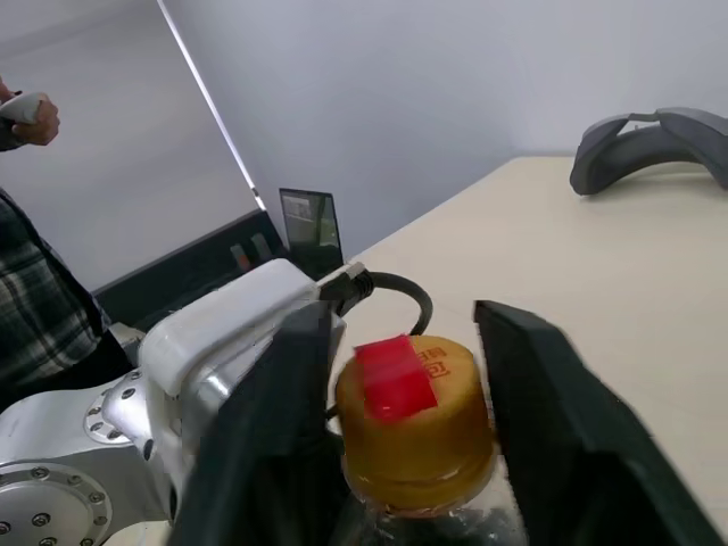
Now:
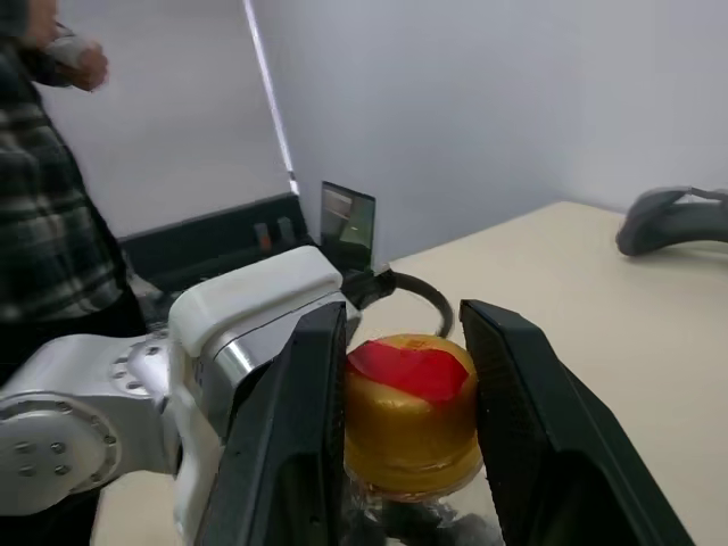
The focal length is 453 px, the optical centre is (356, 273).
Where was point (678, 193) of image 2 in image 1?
[620, 122]
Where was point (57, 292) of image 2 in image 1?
[30, 353]
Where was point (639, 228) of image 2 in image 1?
[590, 165]
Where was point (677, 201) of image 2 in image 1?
[621, 131]
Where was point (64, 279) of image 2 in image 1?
[34, 338]
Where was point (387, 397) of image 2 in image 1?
moved
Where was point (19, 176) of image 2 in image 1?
out of view
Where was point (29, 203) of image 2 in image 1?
out of view
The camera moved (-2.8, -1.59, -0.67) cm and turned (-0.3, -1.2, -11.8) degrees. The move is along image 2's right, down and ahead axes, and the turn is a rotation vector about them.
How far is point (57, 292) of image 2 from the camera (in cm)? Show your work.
Same point in image 1: (30, 353)
Lens distortion: small
Corrected for the turn = (30, 353) rotated by (0.3, 1.2, 11.8) degrees = (35, 283)
Parallax in x = 35 - 57 = -22 px
Pixels from centre = 35 - 356 = -321 px
Depth = (focal length · move right - pixels from centre · move ahead) / parallax = (453 · (-2.8) - (-321) · (-0.67)) / (-22) = (-1268.4 - 215.07) / (-22) = -1483.47 / (-22) = 67.4 cm
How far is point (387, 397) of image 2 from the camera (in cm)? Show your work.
Same point in image 1: it moved, so can't triangulate
Depth ≈ 8.4 cm
